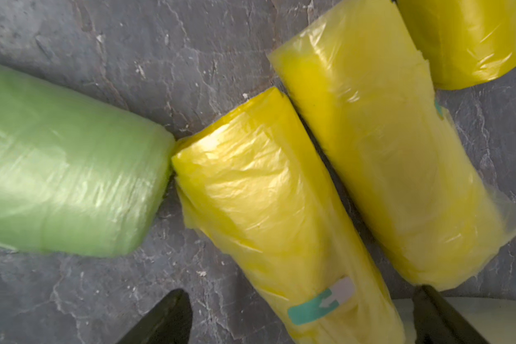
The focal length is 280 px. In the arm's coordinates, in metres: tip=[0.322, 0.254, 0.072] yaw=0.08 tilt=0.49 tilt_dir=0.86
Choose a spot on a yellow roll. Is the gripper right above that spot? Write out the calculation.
Yellow roll: at (285, 239)
Where the gripper would land: (280, 274)
Gap right in the image ≈ 0.002 m
Gap up in the image ≈ 0.015 m
Image right, in the arm's axes = (cos(yaw), sin(yaw)) = (cos(0.08), sin(0.08)) = (0.997, 0.080)
Image up, in the arm's axes = (-sin(yaw), cos(yaw)) = (-0.080, 0.997)
Move = gap right × image right + gap up × image up = 0.002 × (0.997, 0.080) + 0.015 × (-0.080, 0.997) = (0.001, 0.015) m
Target = tip + move = (0.322, 0.254) + (0.001, 0.015) = (0.323, 0.269) m
Distance to move = √(0.001² + 0.015²) = 0.015 m
Lined up (within 0.02 m)? 0.015 < 0.02, so yes
